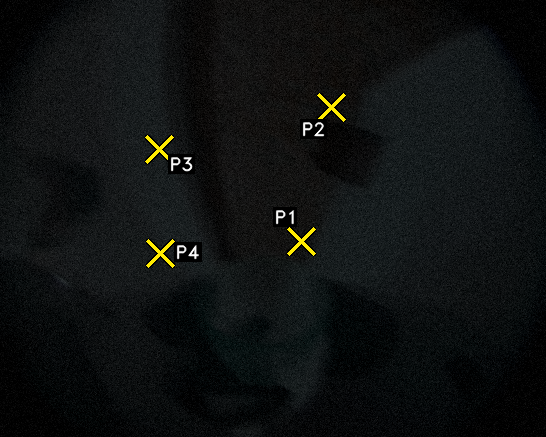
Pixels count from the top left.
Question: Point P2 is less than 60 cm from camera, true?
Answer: yes

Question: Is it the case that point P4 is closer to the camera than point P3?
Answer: no

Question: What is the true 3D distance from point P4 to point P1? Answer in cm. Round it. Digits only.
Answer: 267

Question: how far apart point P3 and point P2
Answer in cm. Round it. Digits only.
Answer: 73

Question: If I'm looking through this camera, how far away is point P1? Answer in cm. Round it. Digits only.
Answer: 69

